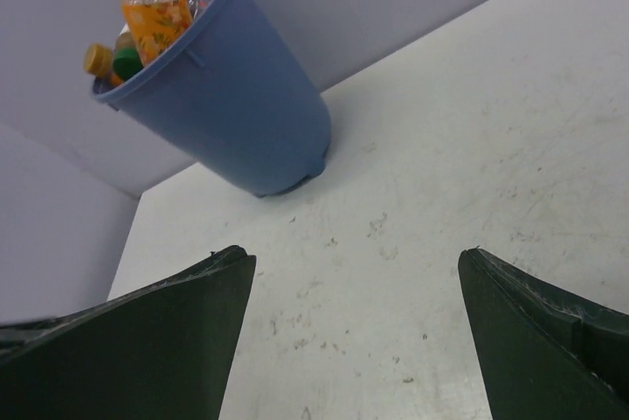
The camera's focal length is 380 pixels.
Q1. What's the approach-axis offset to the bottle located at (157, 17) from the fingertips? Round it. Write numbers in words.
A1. thirty-one centimetres

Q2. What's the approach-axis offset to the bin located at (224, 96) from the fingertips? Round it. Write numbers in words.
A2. thirty-one centimetres

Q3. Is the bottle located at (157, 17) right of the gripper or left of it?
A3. left

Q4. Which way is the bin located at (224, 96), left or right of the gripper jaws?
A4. left

